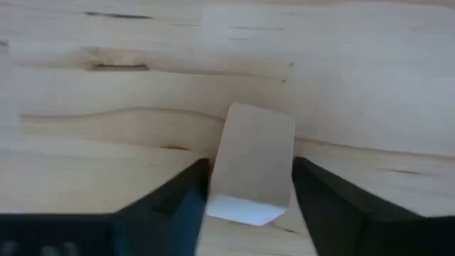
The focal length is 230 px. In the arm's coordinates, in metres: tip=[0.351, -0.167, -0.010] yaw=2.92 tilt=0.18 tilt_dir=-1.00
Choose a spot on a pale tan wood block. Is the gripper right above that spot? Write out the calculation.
Pale tan wood block: pixel (252, 152)
Going straight down, the gripper lands at: (252, 168)
Gap right in the image: about 0.001 m
Gap up in the image: about 0.015 m
Image right, in the arm's axes = (cos(yaw), sin(yaw)) = (cos(2.92), sin(2.92)) = (-0.976, 0.220)
Image up, in the arm's axes = (-sin(yaw), cos(yaw)) = (-0.220, -0.976)
Move = gap right * image right + gap up * image up = 0.001 * (-0.976, 0.220) + 0.015 * (-0.220, -0.976) = (-0.004, -0.014) m
Goal = tip + move = (0.351, -0.167) + (-0.004, -0.014) = (0.347, -0.181) m
Distance to move = sqrt((-0.004)^2 + (-0.014)^2) = 0.015 m
Lined up (within 0.02 m)? 0.015 < 0.02, so yes
